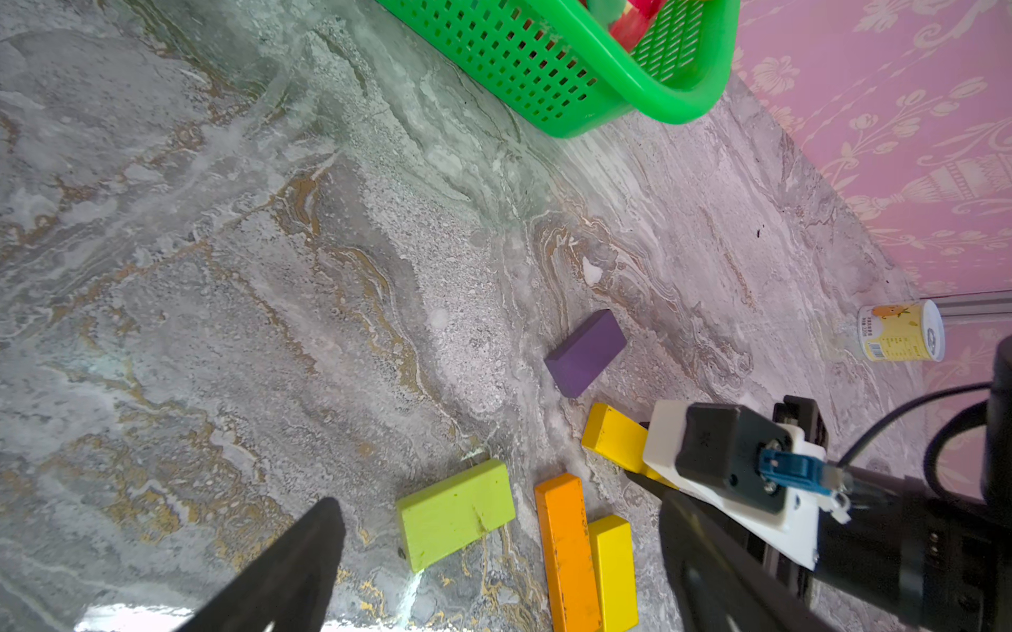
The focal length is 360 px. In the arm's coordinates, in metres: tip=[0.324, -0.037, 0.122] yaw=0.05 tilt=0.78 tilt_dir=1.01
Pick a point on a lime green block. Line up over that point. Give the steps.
Lime green block: pixel (448, 514)
Where the gripper would land: (400, 440)
Offset right in the picture ≈ 0.022 m
Offset up in the picture ≈ -0.034 m
Picture right, in the arm's axes = (cos(yaw), sin(yaw)) = (cos(0.05), sin(0.05)) = (0.999, 0.050)
Picture up, in the arm's axes = (-sin(yaw), cos(yaw)) = (-0.050, 0.999)
Move = offset right · picture right + offset up · picture up = 0.022 · (0.999, 0.050) + (-0.034) · (-0.050, 0.999) = (0.024, -0.033) m
Goal = tip + move = (0.324, -0.037) + (0.024, -0.033) = (0.348, -0.070) m
Length of the move = √(0.024² + (-0.033)²) = 0.041 m
Lined up before moving (within 0.02 m)? 0.041 ≥ 0.02, so no
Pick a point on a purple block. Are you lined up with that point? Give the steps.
Purple block: pixel (595, 343)
Where the gripper would land: (400, 440)
Offset right in the picture ≈ 0.127 m
Offset up in the picture ≈ 0.051 m
Picture right, in the arm's axes = (cos(yaw), sin(yaw)) = (cos(0.05), sin(0.05)) = (0.999, 0.050)
Picture up, in the arm's axes = (-sin(yaw), cos(yaw)) = (-0.050, 0.999)
Move = offset right · picture right + offset up · picture up = 0.127 · (0.999, 0.050) + 0.051 · (-0.050, 0.999) = (0.124, 0.057) m
Goal = tip + move = (0.324, -0.037) + (0.124, 0.057) = (0.448, 0.020) m
Length of the move = √(0.124² + 0.057²) = 0.136 m
Lined up (within 0.02 m)? 0.136 ≥ 0.02, so no
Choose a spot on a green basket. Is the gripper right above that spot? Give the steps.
Green basket: pixel (543, 56)
Where the gripper would land: (400, 440)
Offset right in the picture ≈ 0.053 m
Offset up in the picture ≈ 0.190 m
Picture right, in the arm's axes = (cos(yaw), sin(yaw)) = (cos(0.05), sin(0.05)) = (0.999, 0.050)
Picture up, in the arm's axes = (-sin(yaw), cos(yaw)) = (-0.050, 0.999)
Move = offset right · picture right + offset up · picture up = 0.053 · (0.999, 0.050) + 0.190 · (-0.050, 0.999) = (0.043, 0.192) m
Goal = tip + move = (0.324, -0.037) + (0.043, 0.192) = (0.367, 0.155) m
Length of the move = √(0.043² + 0.192²) = 0.197 m
Lined up (within 0.02 m)? 0.197 ≥ 0.02, so no
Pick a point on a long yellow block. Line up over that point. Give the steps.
Long yellow block: pixel (609, 530)
Where the gripper would land: (400, 440)
Offset right in the picture ≈ 0.134 m
Offset up in the picture ≈ -0.063 m
Picture right, in the arm's axes = (cos(yaw), sin(yaw)) = (cos(0.05), sin(0.05)) = (0.999, 0.050)
Picture up, in the arm's axes = (-sin(yaw), cos(yaw)) = (-0.050, 0.999)
Move = offset right · picture right + offset up · picture up = 0.134 · (0.999, 0.050) + (-0.063) · (-0.050, 0.999) = (0.137, -0.056) m
Goal = tip + move = (0.324, -0.037) + (0.137, -0.056) = (0.461, -0.093) m
Length of the move = √(0.137² + (-0.056)²) = 0.148 m
Lined up before moving (within 0.02 m)? 0.148 ≥ 0.02, so no
